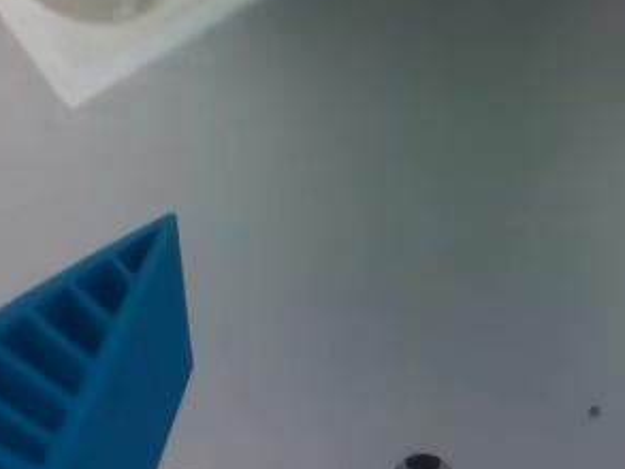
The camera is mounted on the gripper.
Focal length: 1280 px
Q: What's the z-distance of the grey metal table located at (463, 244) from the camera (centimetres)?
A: 35.6 cm.
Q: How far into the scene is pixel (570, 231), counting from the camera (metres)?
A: 0.352 m.
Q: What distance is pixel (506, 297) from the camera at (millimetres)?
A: 362 mm.
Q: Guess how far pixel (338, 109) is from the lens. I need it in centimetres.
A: 34.2 cm.
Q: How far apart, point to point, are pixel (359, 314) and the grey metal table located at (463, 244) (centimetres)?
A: 3.7 cm.
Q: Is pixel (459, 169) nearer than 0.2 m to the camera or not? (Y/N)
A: N.
